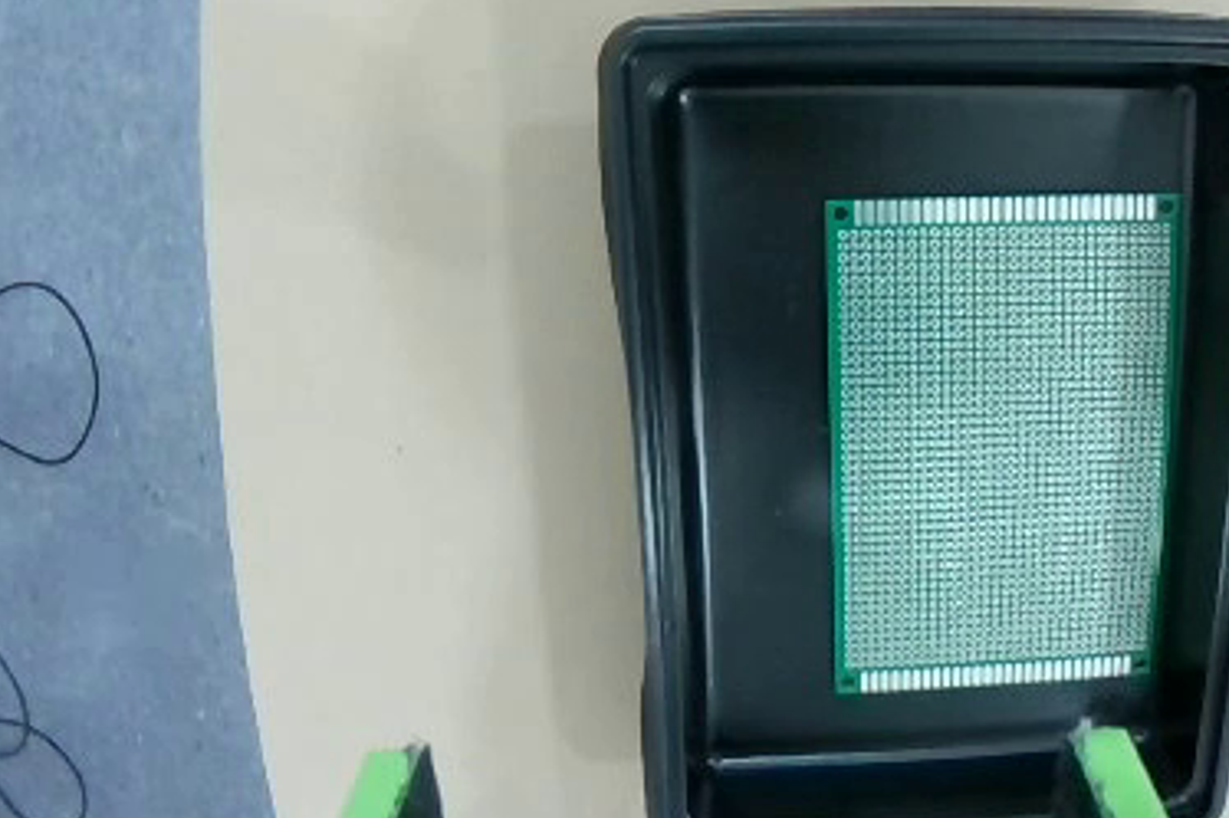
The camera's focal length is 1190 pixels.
Edge to edge, the green BCB at x=997, y=438 spans 7.9 centimetres.
In this image, the depth of the green BCB at x=997, y=438 is roughly 26.4 centimetres.
